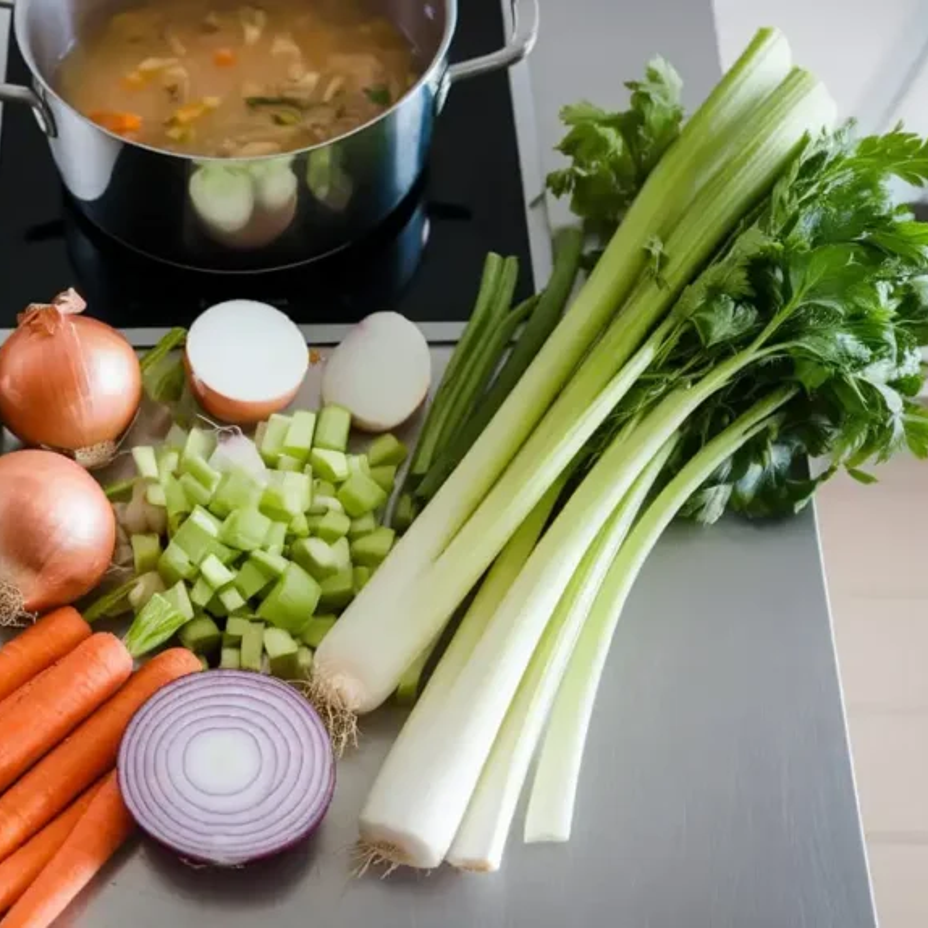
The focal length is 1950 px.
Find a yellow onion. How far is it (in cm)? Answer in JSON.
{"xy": [65, 380], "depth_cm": 89.8}
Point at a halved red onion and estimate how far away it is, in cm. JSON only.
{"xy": [227, 768], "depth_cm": 84.2}
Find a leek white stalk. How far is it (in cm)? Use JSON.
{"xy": [566, 422], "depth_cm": 89.6}
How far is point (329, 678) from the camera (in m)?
0.87
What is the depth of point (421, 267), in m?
1.00
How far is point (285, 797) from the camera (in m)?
0.84
